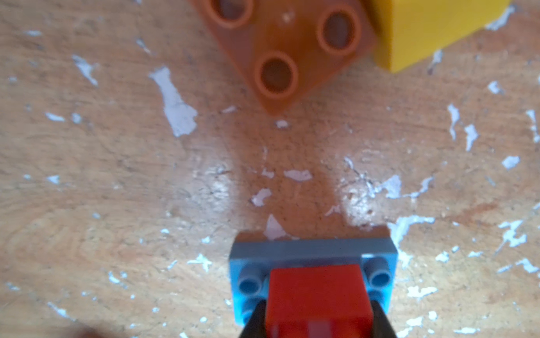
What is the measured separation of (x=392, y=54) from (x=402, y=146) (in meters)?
0.037

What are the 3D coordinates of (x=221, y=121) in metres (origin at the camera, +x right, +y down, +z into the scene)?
(-0.014, -0.014, 0.086)

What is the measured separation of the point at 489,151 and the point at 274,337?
0.095 metres

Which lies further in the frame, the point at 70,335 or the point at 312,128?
the point at 70,335

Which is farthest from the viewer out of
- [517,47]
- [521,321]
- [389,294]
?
[521,321]

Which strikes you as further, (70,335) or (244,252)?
(70,335)

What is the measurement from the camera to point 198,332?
126mm

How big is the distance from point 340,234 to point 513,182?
2.78 inches

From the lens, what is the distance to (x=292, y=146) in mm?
88

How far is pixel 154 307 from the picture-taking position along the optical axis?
0.395 ft

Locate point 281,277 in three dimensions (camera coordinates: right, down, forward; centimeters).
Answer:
(0.5, 3.5, 9.2)

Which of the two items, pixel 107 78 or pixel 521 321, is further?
pixel 521 321

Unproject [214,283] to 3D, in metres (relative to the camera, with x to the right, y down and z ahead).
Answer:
(-0.022, 0.044, 0.114)

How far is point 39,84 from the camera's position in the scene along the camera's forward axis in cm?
8.6

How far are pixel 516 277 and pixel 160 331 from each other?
0.543 feet

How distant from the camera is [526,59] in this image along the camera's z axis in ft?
0.233

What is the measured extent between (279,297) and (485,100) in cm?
9.2

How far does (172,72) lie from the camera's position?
0.082 metres

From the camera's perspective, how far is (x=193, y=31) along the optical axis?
3.02 inches

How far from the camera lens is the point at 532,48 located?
0.070m

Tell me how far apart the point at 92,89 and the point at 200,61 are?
32mm

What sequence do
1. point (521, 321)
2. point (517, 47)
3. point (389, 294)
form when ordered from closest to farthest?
point (517, 47) → point (389, 294) → point (521, 321)

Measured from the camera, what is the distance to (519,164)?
85 millimetres
